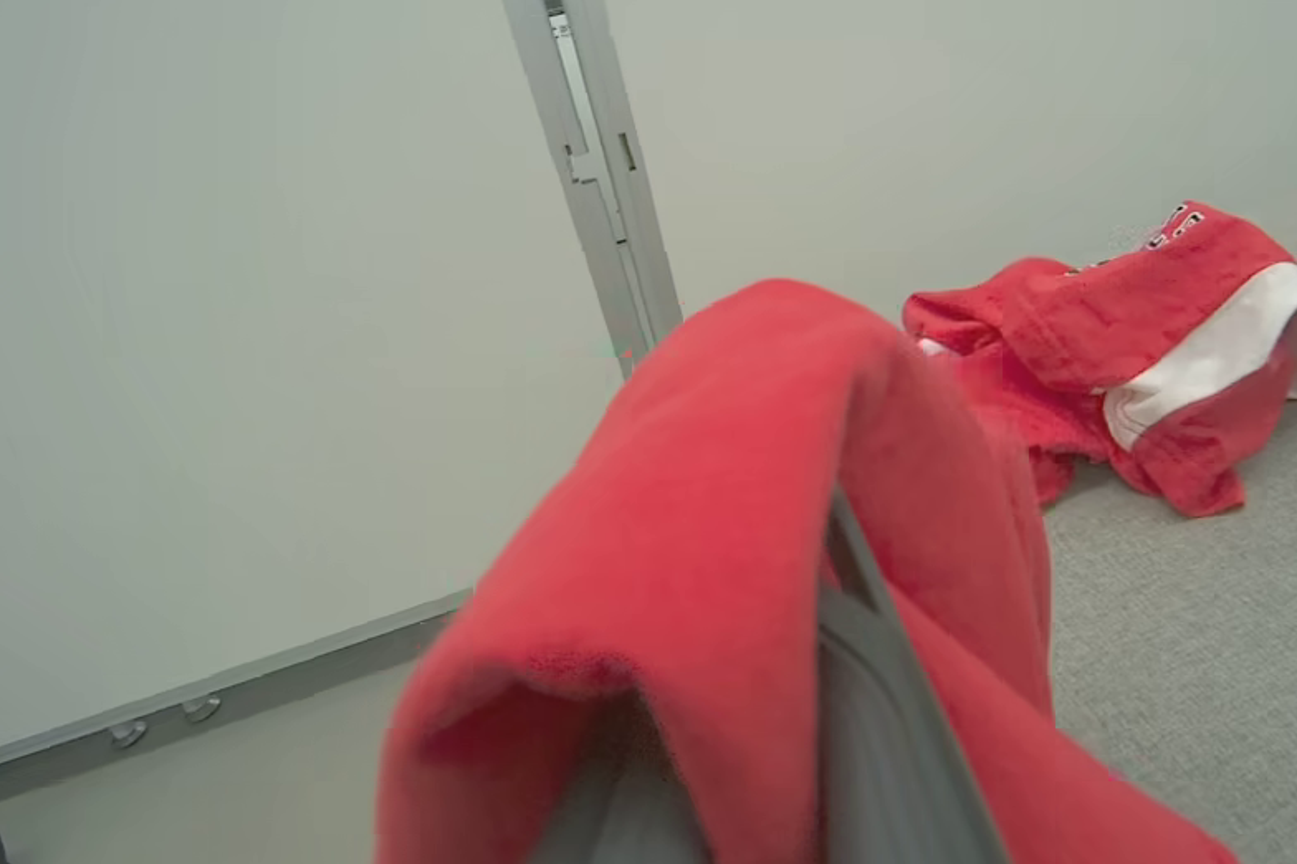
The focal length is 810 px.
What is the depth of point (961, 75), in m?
0.818
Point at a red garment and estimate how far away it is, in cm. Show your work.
Position in the image: (1130, 360)
Edge pixels: (1104, 263), (1190, 516)
Span in the image = √((1190 − 1104)² + (516 − 263)²) = 267 px
Physical span ≈ 10.9 cm
Distance = focal length × physical span ÷ span in the image = 810 × 10.9 ÷ 267 = 33.1 cm
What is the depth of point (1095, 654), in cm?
28.6
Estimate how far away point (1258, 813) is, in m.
0.228
